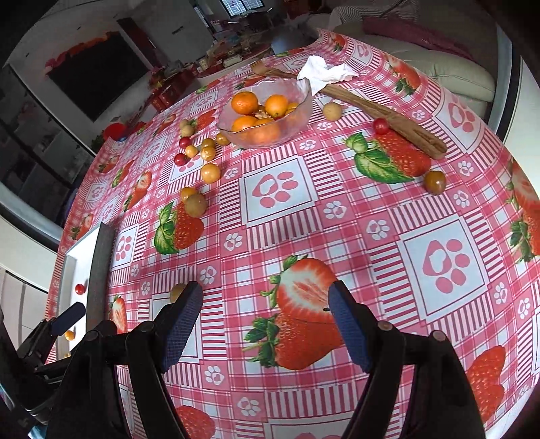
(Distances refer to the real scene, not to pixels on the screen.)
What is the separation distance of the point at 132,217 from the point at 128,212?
2.7 centimetres

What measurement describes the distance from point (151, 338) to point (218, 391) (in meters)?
0.115

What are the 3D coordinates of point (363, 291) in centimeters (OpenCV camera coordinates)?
(7.2, 4.4, 13.3)

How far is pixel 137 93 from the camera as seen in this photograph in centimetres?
224.1

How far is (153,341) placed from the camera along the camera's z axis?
66 millimetres

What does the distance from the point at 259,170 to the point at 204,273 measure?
0.127 metres

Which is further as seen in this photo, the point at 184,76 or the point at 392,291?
the point at 184,76

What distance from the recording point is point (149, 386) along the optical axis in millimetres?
42

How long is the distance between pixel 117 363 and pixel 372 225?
18.7 cm

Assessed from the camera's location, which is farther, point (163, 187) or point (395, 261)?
point (163, 187)

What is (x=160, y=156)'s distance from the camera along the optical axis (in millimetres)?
363

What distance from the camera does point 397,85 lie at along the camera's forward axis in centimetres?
20.0

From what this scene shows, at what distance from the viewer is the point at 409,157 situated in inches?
6.43

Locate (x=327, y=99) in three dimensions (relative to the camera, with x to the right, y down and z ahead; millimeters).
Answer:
(93, -194, 253)

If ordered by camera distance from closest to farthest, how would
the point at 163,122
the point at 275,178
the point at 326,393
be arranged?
the point at 326,393
the point at 275,178
the point at 163,122

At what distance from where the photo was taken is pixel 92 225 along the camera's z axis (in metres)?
0.387

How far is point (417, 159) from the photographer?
159 mm
